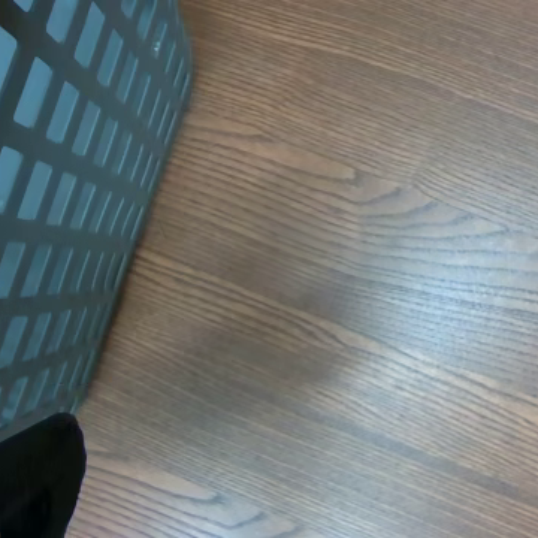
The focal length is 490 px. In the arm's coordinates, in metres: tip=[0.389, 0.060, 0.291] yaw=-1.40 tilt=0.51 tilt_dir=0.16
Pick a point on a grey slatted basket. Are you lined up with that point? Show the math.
Grey slatted basket: at (9, 156)
Going straight down, the gripper lands at: (323, 332)
Gap right in the image ≈ -0.123 m
Gap up in the image ≈ 0.082 m
Image right, in the arm's axes = (cos(yaw), sin(yaw)) = (cos(-1.40), sin(-1.40)) = (0.170, -0.985)
Image up, in the arm's axes = (-sin(yaw), cos(yaw)) = (0.985, 0.170)
Move = gap right × image right + gap up × image up = -0.123 × (0.170, -0.985) + 0.082 × (0.985, 0.170) = (0.060, 0.135) m
Target = tip + move = (0.389, 0.060) + (0.060, 0.135) = (0.449, 0.195) m
Distance to move = √(0.060² + 0.135²) = 0.148 m
Lined up (within 0.02 m)? 0.148 ≥ 0.02, so no
